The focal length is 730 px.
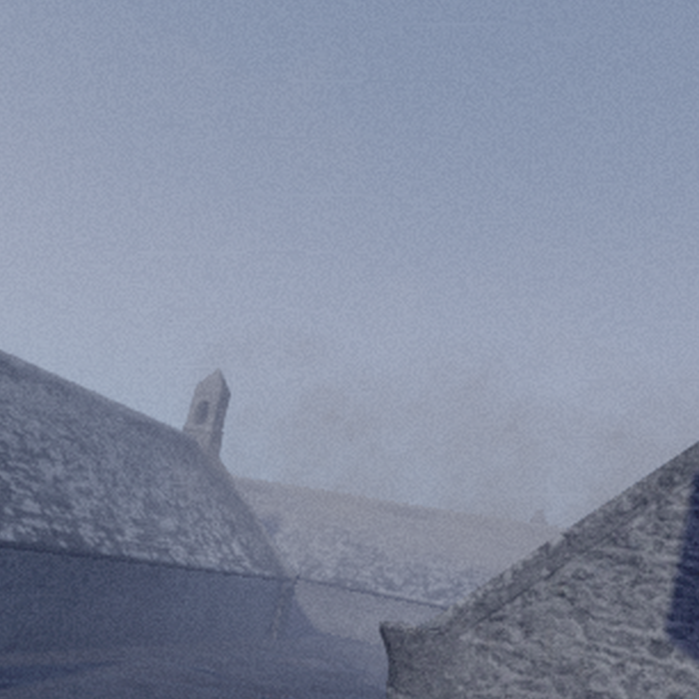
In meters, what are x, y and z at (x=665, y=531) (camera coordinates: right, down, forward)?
(3.55, 2.05, 8.13)

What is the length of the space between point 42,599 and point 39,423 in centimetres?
702

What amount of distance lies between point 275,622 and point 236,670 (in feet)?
38.9

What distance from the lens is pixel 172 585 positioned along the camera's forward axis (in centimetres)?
2722

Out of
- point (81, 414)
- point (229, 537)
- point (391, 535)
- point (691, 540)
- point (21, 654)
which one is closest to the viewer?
point (691, 540)

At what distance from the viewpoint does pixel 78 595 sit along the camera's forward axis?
22.4 m

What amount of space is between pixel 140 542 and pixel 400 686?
767 inches

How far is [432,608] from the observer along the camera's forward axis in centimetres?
4307

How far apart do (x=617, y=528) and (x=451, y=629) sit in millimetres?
2221

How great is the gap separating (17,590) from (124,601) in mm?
5169

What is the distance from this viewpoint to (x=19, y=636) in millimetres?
20194

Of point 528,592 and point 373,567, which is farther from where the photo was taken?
point 373,567

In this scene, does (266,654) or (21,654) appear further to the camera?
(266,654)

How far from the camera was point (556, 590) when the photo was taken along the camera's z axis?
8.21m

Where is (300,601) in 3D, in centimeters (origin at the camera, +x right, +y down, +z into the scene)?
(-304, 1586, 4558)

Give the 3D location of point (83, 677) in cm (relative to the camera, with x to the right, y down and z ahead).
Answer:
(-679, 841, 1867)

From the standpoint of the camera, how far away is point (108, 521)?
24.8 meters

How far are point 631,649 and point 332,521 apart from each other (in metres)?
44.3

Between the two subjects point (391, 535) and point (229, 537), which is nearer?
point (229, 537)

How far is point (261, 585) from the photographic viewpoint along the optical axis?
113 ft

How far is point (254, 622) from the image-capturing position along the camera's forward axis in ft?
112

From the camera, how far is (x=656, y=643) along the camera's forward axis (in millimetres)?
7792

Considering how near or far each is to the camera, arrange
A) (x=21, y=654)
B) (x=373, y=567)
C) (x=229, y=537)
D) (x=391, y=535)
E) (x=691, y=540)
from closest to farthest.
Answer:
1. (x=691, y=540)
2. (x=21, y=654)
3. (x=229, y=537)
4. (x=373, y=567)
5. (x=391, y=535)
